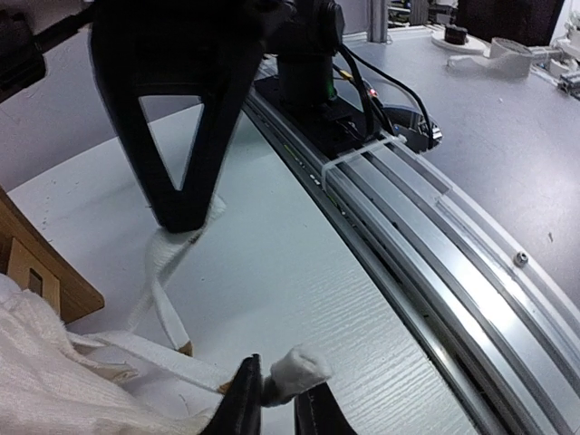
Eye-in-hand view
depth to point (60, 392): 81 mm
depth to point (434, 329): 177 mm
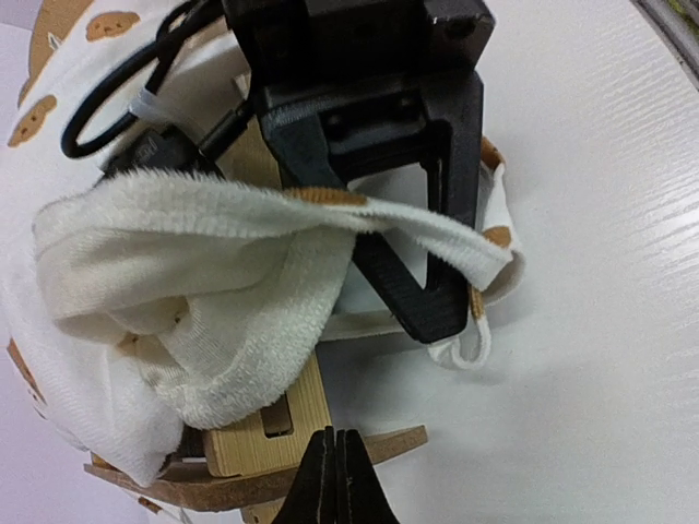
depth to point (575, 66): 131 mm
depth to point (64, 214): 73 mm
